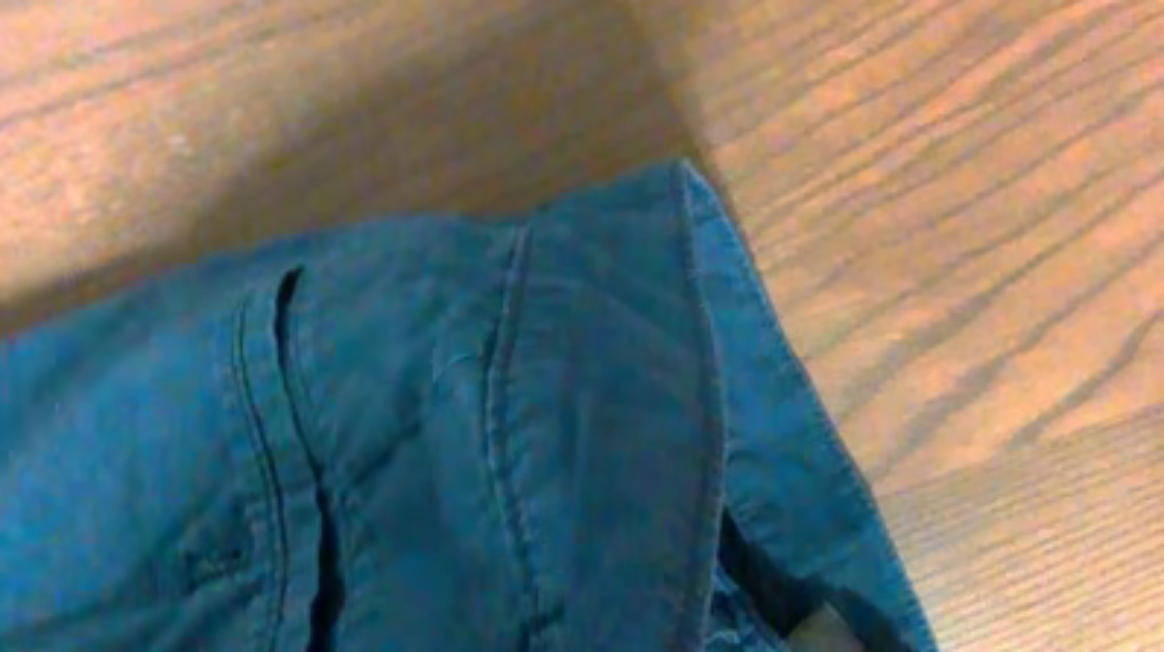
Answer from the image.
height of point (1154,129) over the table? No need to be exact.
approx. 0.00m
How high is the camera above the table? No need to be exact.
approx. 0.29m
